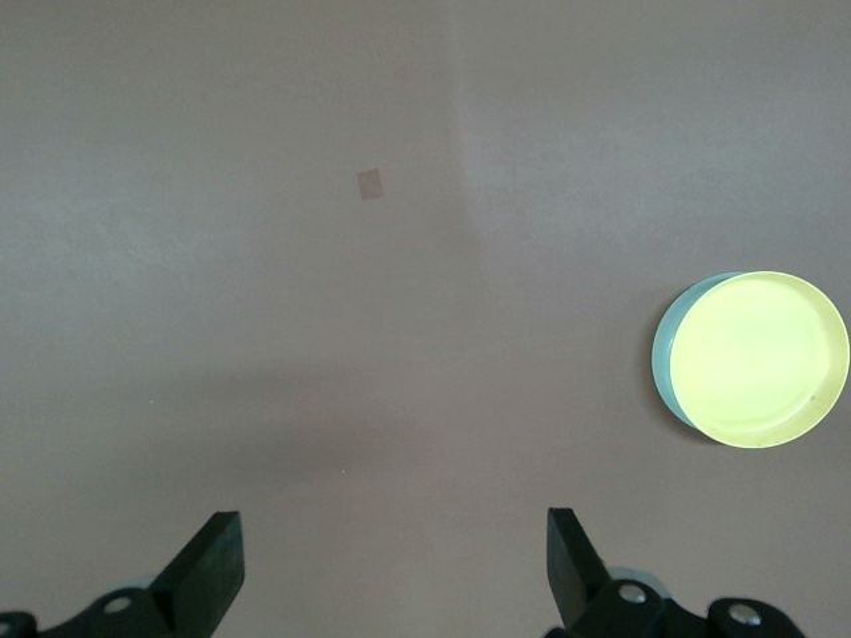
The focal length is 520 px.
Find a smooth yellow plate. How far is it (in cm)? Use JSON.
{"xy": [761, 344], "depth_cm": 54.9}
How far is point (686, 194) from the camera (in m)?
0.54
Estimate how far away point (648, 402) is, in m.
0.57
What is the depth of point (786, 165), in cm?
54.0
